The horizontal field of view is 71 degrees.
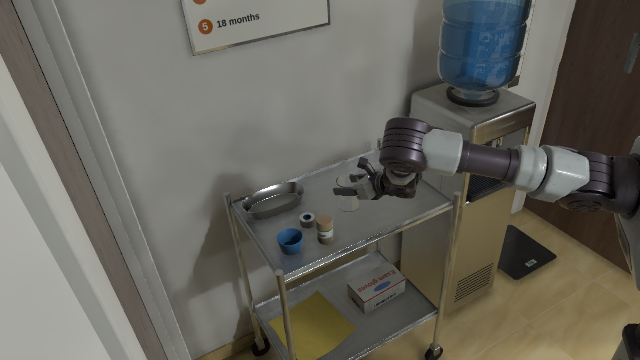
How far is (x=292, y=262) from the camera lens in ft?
3.991

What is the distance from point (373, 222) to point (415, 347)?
2.800ft

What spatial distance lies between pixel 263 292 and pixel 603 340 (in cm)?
143.9

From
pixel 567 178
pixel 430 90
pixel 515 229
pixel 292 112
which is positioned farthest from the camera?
pixel 515 229

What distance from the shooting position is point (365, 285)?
171.0 cm

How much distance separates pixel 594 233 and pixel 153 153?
2.114 meters

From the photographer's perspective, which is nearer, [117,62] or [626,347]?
[626,347]

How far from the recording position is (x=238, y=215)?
1396 millimetres

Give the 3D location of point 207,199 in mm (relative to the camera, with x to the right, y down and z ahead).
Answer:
(-374, 65, 1487)

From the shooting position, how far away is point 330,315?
1.696 m

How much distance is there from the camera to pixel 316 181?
1.522 metres

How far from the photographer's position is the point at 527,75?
6.603ft

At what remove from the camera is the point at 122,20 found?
110.7cm

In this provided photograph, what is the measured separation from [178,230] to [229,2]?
0.743 meters

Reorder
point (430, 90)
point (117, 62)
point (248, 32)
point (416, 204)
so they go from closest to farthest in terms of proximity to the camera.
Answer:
point (117, 62)
point (248, 32)
point (416, 204)
point (430, 90)

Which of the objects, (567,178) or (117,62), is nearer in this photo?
(567,178)

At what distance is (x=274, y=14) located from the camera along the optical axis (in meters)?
1.284

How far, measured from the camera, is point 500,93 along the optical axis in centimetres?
163.0

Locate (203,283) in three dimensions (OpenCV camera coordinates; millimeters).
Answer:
(-432, 384, 1658)

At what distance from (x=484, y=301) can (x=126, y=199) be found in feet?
5.430

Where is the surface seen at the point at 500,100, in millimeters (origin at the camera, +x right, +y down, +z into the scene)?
(640, -282, 1584)

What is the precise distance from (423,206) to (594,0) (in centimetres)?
128.1

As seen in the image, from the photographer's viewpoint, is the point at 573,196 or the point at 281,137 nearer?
the point at 573,196
